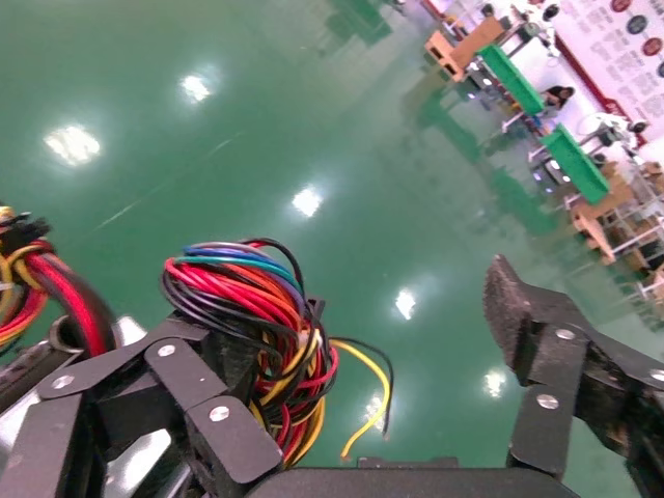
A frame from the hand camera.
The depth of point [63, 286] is 21cm.
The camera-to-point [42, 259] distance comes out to 21cm.
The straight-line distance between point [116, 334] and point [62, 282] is 3cm.
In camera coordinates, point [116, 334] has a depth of 22cm.
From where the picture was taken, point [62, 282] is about 21cm away.
